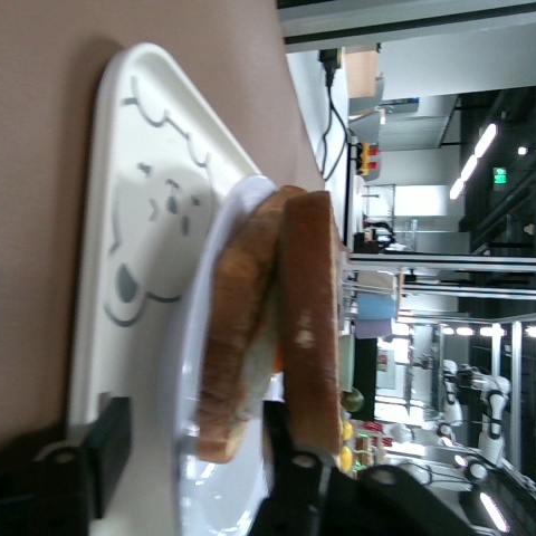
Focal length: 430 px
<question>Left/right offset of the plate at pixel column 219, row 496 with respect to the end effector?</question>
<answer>0.9 centimetres right to line up with the plate at pixel column 219, row 496.</answer>
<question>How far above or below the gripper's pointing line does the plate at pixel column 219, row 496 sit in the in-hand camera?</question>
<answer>Offset is 5.5 centimetres down.</answer>
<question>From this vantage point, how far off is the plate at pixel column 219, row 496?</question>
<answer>Maybe 21.8 centimetres.</answer>
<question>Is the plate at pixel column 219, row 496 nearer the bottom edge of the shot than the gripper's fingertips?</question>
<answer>Yes.</answer>
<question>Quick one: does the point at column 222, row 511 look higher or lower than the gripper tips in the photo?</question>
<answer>The point at column 222, row 511 is lower in the photo.</answer>
